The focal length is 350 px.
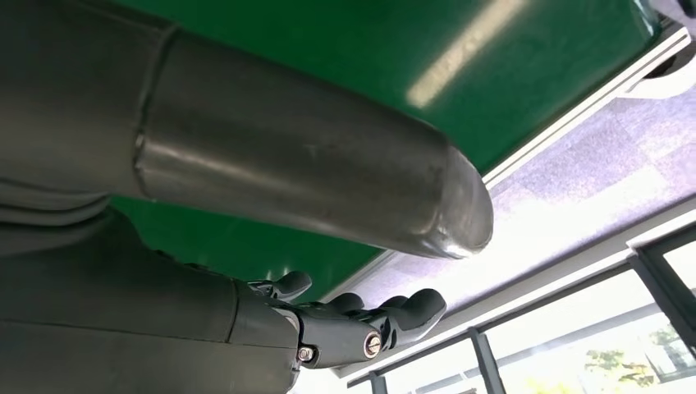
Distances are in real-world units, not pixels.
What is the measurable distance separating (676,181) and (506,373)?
5.343 ft

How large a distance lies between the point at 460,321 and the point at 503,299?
38.2cm

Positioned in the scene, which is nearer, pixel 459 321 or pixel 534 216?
pixel 534 216

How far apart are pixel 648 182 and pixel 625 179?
155mm

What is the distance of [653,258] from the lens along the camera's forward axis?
6.762 feet

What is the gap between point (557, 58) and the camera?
1.730ft

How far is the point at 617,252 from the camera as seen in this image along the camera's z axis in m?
2.107

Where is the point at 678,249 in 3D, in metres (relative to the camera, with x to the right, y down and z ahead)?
(1.923, 0.280, 2.031)

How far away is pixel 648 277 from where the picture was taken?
2056mm

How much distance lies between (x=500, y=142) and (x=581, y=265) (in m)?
2.045

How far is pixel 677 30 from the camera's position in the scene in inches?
19.71

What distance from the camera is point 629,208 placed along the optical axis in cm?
195.3

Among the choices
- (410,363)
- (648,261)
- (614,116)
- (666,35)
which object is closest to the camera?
(666,35)

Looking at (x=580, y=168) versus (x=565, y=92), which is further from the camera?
(x=580, y=168)

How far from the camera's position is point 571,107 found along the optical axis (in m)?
0.600

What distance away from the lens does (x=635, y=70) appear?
1.789 ft

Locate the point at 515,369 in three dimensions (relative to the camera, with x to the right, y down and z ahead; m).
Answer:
(1.211, 1.205, 2.512)
